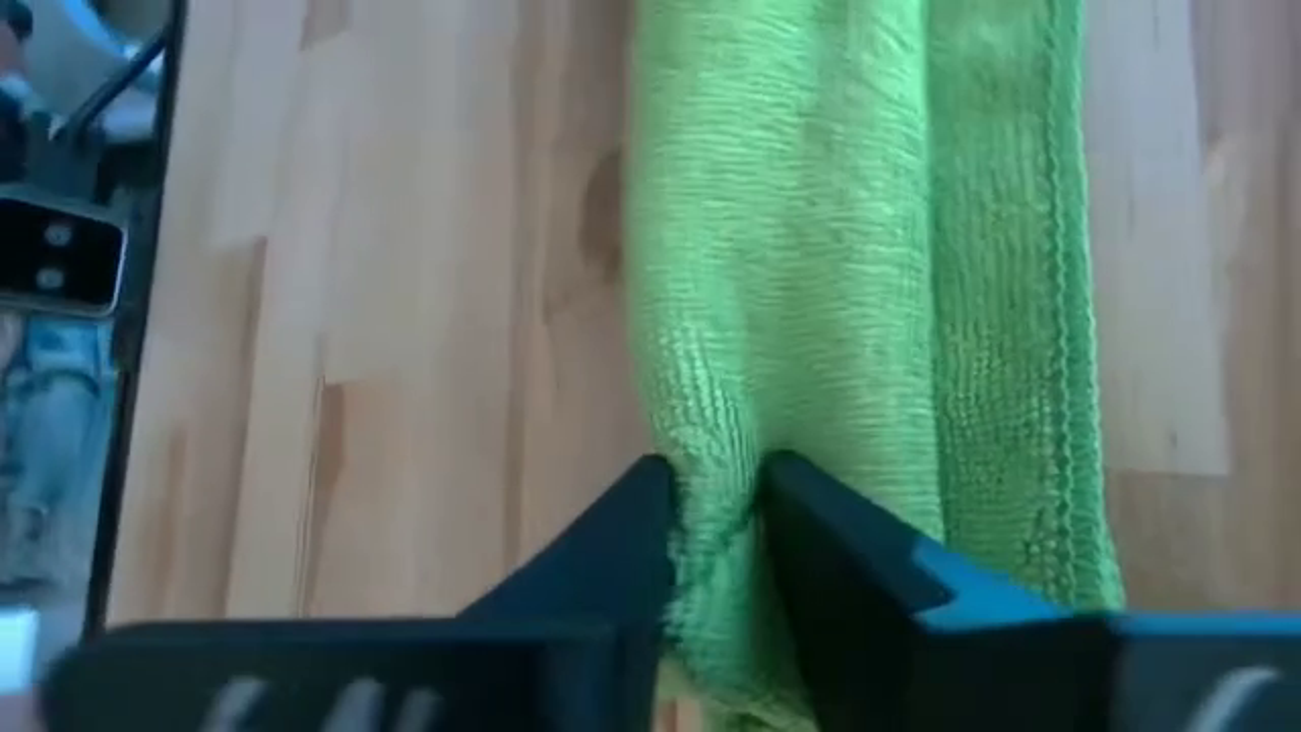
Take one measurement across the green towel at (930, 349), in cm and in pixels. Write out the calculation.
Actual span ≈ 6.8 cm
Endpoints: (639, 369), (1093, 339)
Span in the image = √((1093 − 639)² + (369 − 339)²) = 455 px
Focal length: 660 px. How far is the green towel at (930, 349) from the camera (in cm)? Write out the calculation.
Distance = focal length × actual span / span in the image = 660 × 6.8 / 455 = 9.9 cm
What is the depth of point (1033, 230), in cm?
10.1
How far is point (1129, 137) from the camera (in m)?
0.103
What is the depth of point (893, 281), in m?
0.102
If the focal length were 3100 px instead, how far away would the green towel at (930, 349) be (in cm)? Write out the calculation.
Distance = focal length × actual span / span in the image = 3100 × 6.8 / 455 = 46.3 cm
